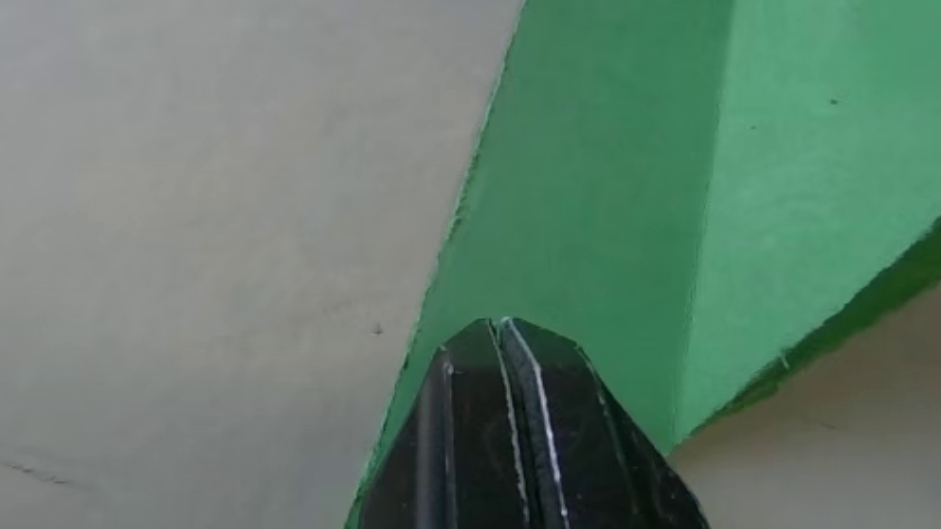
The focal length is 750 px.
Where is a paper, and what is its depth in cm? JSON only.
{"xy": [729, 154], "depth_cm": 11.9}
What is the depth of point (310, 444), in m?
0.092
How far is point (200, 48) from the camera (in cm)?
12.7
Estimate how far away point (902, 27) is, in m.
0.109
